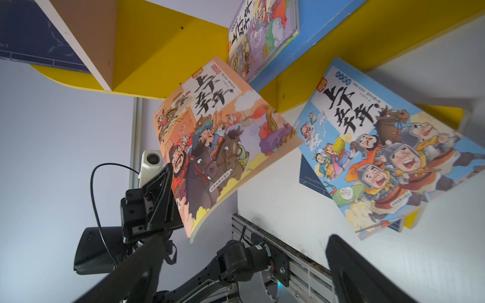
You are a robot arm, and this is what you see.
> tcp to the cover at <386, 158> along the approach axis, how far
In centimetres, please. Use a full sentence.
For the fingertips to be even with the cover at <386, 158>, the arm must advance 13.9cm.
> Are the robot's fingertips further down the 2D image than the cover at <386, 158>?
Yes.
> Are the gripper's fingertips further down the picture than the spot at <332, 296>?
No.
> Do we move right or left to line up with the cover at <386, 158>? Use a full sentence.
Horizontally, the cover at <386, 158> is offset from the gripper to the right.
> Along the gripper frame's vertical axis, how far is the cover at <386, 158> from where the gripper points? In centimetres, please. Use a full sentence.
The TCP, moving up or down in gripper coordinates to center on the cover at <386, 158>, needs to go 2.5cm down.
